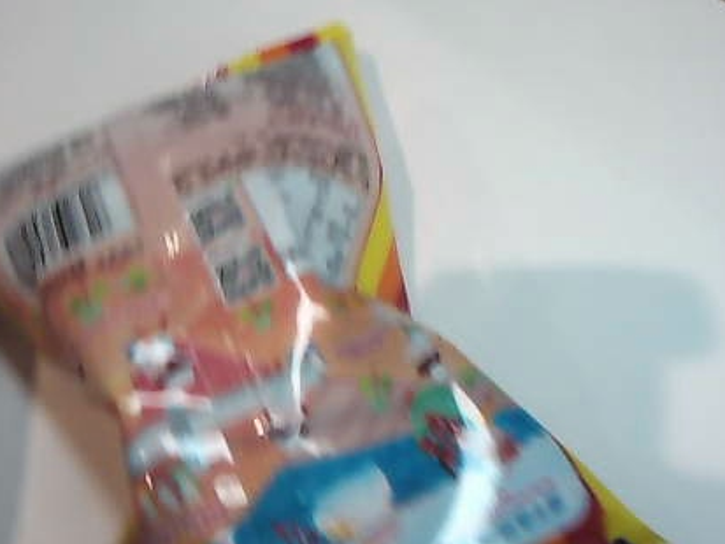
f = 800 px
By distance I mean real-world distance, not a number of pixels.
**Question:** What's the distance between the spot at pixel [315, 97] and the spot at pixel [81, 325]? No need to be exact. Write numbers in words.
**Answer:** Eighty-nine millimetres.

**Question:** What's the distance between the spot at pixel [339, 46] and the spot at pixel [132, 336]? No need to be exact. Write numbers in words.
**Answer:** One hundred twenty-two millimetres.

**Question:** What's the distance between the spot at pixel [294, 285] and the spot at pixel [455, 325]? No need to be exact. Write numbers in words.
**Answer:** Eighty-eight millimetres.

